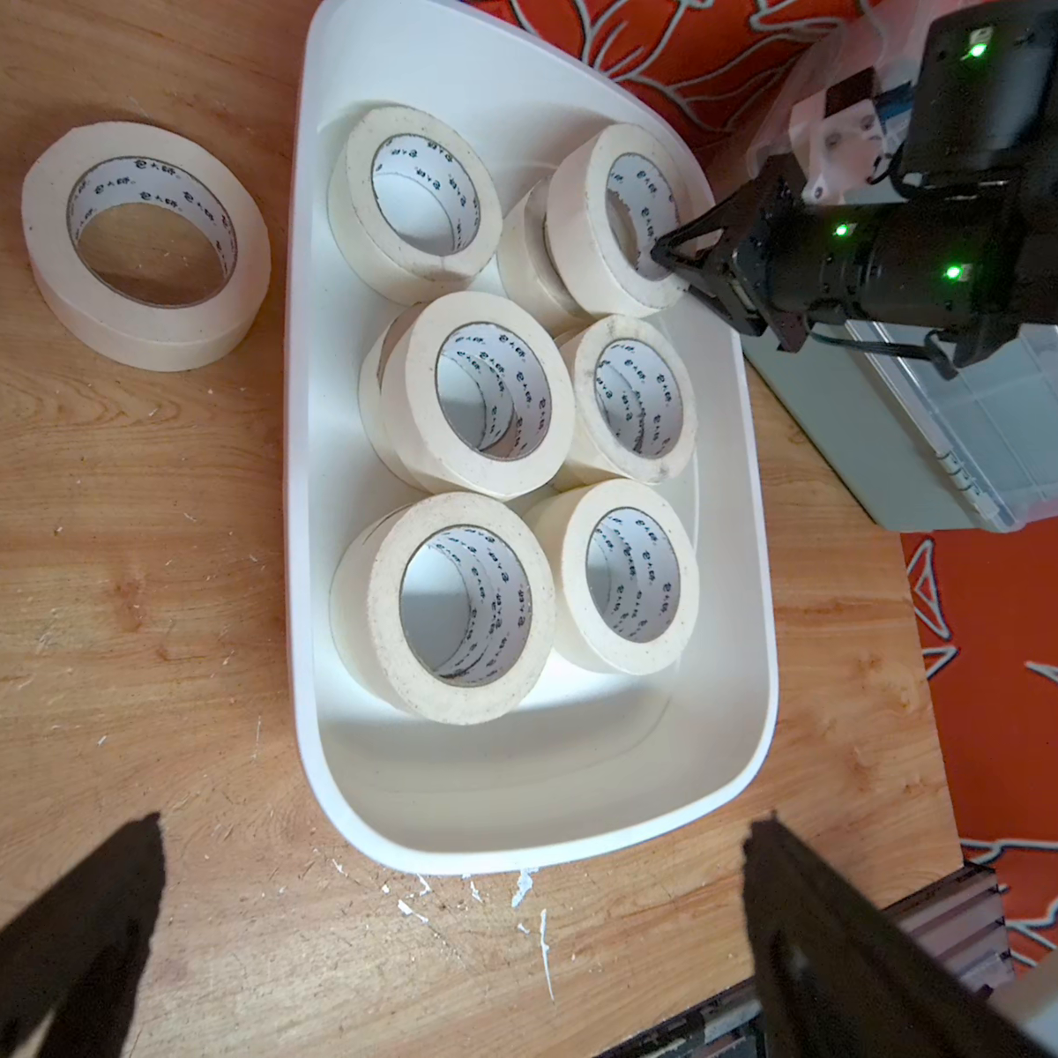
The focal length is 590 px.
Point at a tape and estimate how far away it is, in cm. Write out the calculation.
Pixel: (115, 163)
Edge pixels: (92, 348), (190, 142)
Apparent span = sqrt((190 - 92)^2 + (348 - 142)^2) = 228 px
True span ≈ 12.0 cm
Distance = focal length * true span / apparent span = 590 * 12.0 / 228 = 31.1 cm
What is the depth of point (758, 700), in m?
0.39
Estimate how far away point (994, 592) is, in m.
0.66
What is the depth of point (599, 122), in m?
0.44
